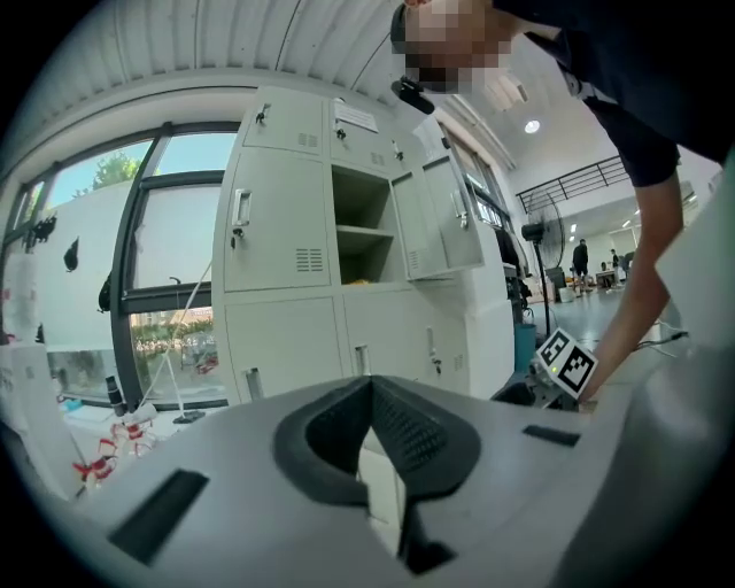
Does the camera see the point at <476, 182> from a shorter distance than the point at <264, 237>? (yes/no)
No
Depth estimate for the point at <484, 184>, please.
138.6 inches
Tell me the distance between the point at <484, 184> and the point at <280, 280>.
205.7 inches
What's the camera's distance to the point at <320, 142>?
19.3 inches
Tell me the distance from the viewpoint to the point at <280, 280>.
15.4 inches
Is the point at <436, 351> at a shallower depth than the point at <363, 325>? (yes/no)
No
